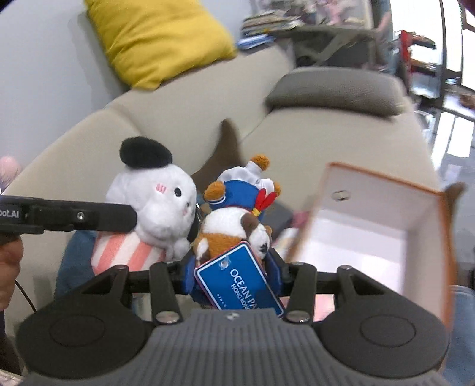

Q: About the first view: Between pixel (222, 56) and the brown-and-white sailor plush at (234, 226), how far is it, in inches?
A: Going straight from the brown-and-white sailor plush at (234, 226) to pixel (222, 56) covers 27.9 in.
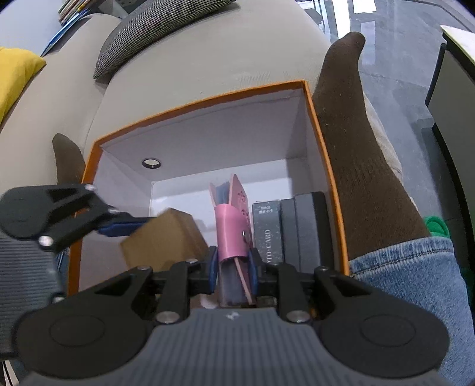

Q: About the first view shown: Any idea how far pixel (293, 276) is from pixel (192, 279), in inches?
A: The Euclidean distance from pixel (293, 276) to pixel (192, 279) measures 1.9 in.
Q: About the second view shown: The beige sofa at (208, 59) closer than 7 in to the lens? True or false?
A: False.
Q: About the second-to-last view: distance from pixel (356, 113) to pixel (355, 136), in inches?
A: The Euclidean distance from pixel (356, 113) to pixel (355, 136) measures 6.5 in.
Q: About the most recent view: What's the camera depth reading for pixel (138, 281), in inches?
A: The depth of pixel (138, 281) is 2.9 in.
